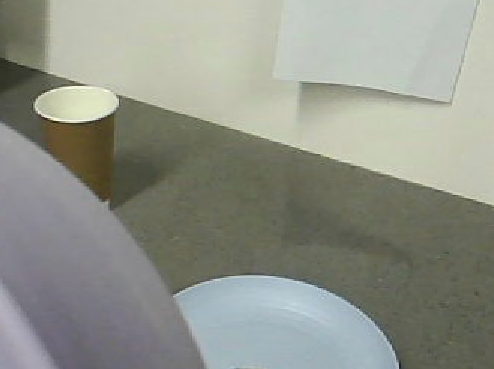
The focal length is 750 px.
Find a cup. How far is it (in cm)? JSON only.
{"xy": [78, 113], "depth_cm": 82.3}
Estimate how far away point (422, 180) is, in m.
0.914
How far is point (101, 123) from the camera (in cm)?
76.2
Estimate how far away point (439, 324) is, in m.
0.698
